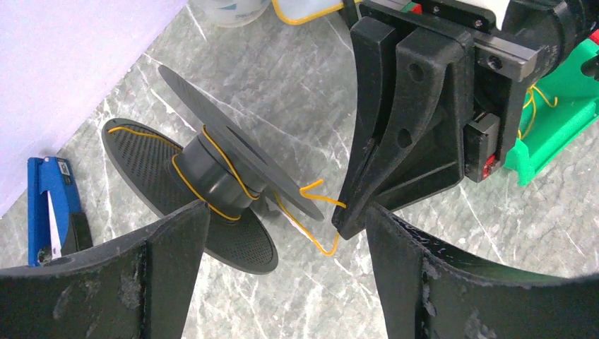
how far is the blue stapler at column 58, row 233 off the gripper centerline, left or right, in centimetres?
Left: 30.6 centimetres
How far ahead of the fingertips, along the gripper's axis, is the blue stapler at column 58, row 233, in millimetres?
101 millimetres
